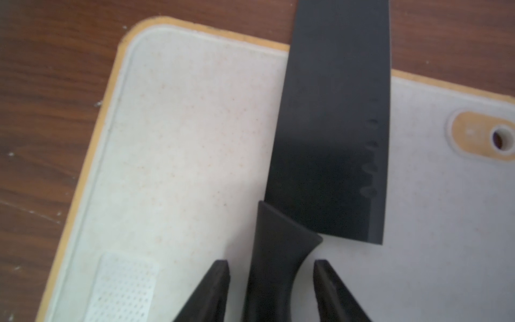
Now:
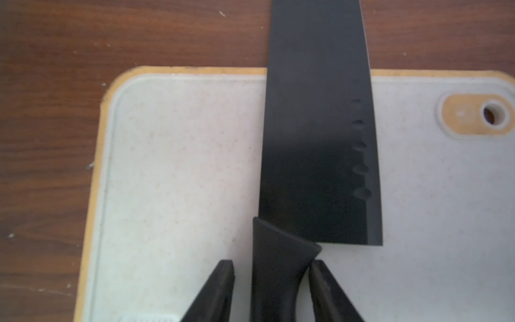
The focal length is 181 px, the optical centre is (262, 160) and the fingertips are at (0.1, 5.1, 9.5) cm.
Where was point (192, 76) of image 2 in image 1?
[213, 38]
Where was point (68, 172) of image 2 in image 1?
[75, 105]
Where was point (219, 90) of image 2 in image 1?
[237, 57]
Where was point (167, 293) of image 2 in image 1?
[152, 241]
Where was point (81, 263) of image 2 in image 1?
[74, 194]
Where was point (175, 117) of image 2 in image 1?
[189, 74]
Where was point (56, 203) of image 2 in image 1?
[59, 133]
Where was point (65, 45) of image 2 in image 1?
out of view
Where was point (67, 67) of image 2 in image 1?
[92, 2]
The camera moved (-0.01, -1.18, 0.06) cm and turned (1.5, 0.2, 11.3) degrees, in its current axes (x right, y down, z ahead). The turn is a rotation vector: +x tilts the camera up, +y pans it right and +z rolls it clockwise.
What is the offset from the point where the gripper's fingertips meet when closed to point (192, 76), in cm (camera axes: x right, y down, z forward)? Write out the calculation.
Same point in image 1: (213, 38)
Lens distortion: small, but non-square pixels can throw off triangulation
Depth by eye ≈ 11.4 cm
Right of the camera ≈ -4.4 cm
Down from the camera ≈ -5.0 cm
Offset = (right, down, depth) - fingertips = (-4.4, -5.0, 11.4) - (0.1, 5.1, 9.5) = (-4.5, -10.1, 1.9) cm
Between the fingers? no
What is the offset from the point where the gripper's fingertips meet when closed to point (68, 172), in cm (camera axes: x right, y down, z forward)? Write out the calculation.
Same point in image 1: (75, 105)
Lens distortion: small, but non-square pixels can throw off triangulation
Depth by eye ≈ 10.7 cm
Right of the camera ≈ -11.6 cm
Down from the camera ≈ 0.6 cm
Offset = (right, down, depth) - fingertips = (-11.6, 0.6, 10.7) - (0.1, 5.1, 9.5) = (-11.7, -4.5, 1.2) cm
Between the fingers? no
